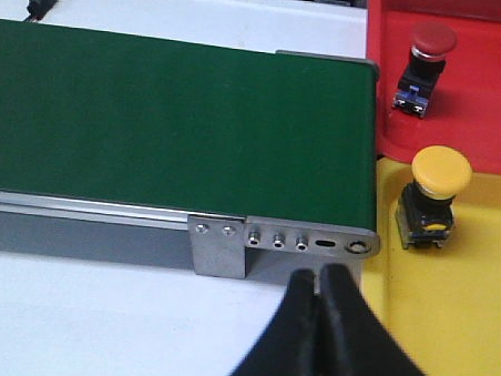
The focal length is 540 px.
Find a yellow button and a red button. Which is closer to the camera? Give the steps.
Yellow button: at (442, 171), depth ≈ 34.4 cm
Red button: at (432, 36), depth ≈ 43.3 cm
Depths: 34.4 < 43.3
Closer to the camera: yellow button
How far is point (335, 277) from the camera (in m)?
0.105
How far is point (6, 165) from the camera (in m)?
0.325
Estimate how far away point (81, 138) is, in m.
0.344
